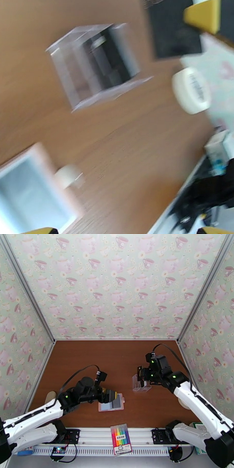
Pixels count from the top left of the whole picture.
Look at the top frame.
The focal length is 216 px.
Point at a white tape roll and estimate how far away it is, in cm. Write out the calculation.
Position in the image: (190, 89)
Opposite edges: (181, 70), (202, 111)
Size in pixels = √((202 − 181)² + (111 − 70)²) = 46 px
Actual size ≈ 11.3 cm
Depth = focal length × actual size / size in pixels = 216 × 11.3 / 46 = 53.1 cm
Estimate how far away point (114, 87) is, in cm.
29.1
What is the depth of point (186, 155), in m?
0.449
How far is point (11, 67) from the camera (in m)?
0.234
